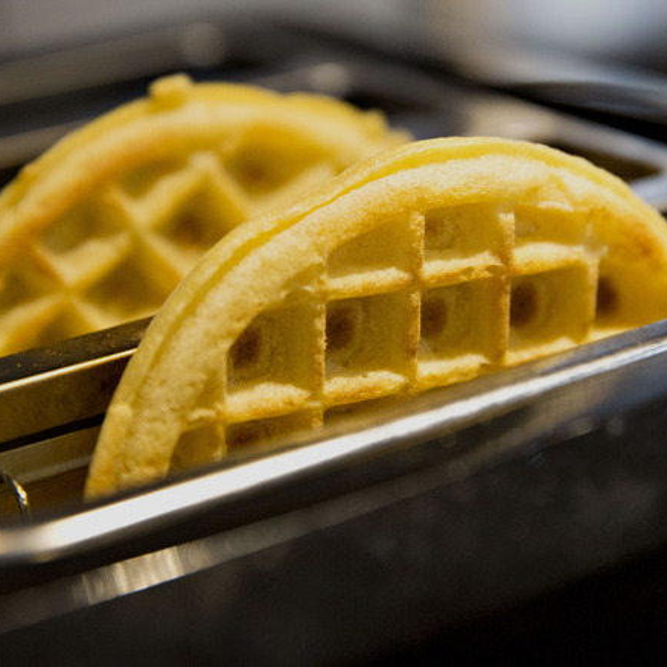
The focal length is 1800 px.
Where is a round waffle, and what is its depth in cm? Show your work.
Pixel: (387, 299)
Edge pixels: (113, 399), (647, 207)
Span in the image = √((647 - 113)² + (399 - 207)²) = 567 px
True span ≈ 9.0 cm
Distance from the camera = focal length × true span / span in the image = 1800 × 9.0 / 567 = 28.6 cm
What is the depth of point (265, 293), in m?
0.27
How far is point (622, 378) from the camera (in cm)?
26.5
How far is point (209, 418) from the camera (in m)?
0.27
